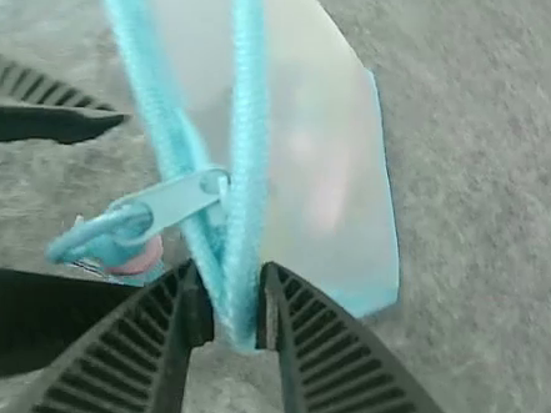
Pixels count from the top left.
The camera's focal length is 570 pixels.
A string stretched from the spot at x=369, y=26 to the spot at x=439, y=90 would measure 5.8cm.
Of the spot at x=439, y=90 and the spot at x=175, y=356, the camera is closer to the spot at x=175, y=356.
The 3D distance between the spot at x=175, y=391 and the spot at x=175, y=356 comes to 0.6cm.
In this image, the depth of the spot at x=175, y=391 is roughly 10.7cm.
In the real scene, the spot at x=153, y=340 and the spot at x=417, y=85 are separated by 27.9cm, point to point.
